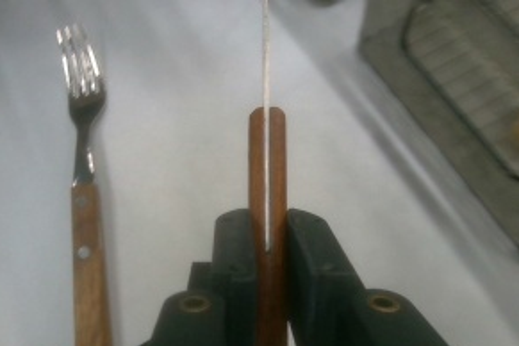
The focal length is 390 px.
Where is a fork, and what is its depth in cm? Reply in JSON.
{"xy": [84, 84], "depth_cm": 23.6}
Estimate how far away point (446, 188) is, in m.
0.189
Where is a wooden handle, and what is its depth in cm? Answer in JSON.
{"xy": [90, 277], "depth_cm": 18.6}
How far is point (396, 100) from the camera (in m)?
0.207
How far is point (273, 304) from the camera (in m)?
0.087
